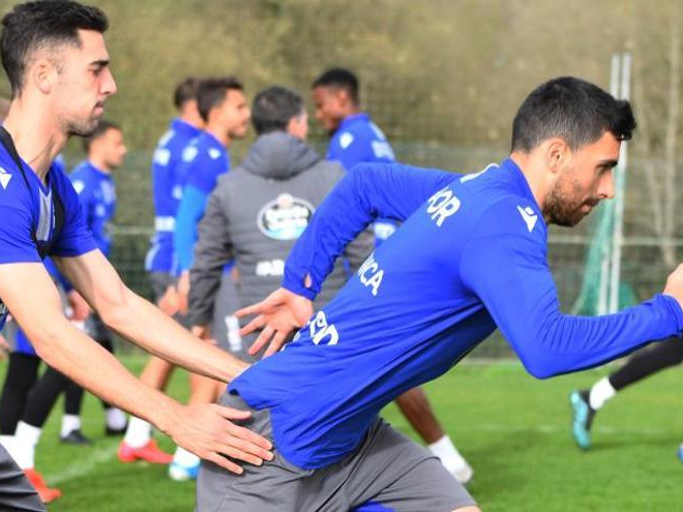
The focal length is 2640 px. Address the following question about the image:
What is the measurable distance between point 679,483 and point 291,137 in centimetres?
339

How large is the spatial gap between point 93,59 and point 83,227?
890mm

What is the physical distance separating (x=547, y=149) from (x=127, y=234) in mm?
25271

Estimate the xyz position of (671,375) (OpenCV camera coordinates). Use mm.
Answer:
(3885, 1415, 31135)

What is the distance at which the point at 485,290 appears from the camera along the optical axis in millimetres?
6872

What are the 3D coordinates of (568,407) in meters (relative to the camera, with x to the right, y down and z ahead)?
(2.09, 1.39, 24.28)

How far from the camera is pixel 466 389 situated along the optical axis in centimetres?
2752

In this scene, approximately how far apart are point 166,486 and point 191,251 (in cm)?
167

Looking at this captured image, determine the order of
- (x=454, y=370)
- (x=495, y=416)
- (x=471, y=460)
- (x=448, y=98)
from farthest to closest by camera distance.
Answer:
1. (x=448, y=98)
2. (x=454, y=370)
3. (x=495, y=416)
4. (x=471, y=460)

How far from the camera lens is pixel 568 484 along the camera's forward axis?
51.8 ft

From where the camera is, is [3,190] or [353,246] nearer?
[3,190]

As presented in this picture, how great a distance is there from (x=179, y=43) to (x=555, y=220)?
110 feet

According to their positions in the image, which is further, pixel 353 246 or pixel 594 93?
pixel 353 246

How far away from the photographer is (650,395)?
26.3 meters

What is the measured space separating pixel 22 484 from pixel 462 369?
2374 cm

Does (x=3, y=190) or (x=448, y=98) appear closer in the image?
(x=3, y=190)

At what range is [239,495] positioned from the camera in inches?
300

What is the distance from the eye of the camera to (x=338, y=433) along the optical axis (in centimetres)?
769

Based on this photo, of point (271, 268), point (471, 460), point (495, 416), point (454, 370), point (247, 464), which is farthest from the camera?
point (454, 370)

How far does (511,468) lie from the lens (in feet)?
55.8

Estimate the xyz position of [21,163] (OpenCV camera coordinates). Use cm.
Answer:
(-96, -28, 793)

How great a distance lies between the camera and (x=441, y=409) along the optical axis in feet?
77.9

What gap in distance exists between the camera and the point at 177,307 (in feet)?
59.5
